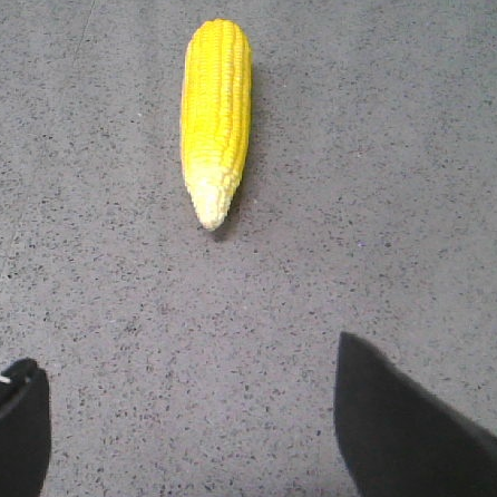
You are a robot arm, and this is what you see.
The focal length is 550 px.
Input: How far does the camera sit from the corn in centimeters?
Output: 37.3 centimeters
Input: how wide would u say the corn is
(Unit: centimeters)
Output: 4.5 centimeters
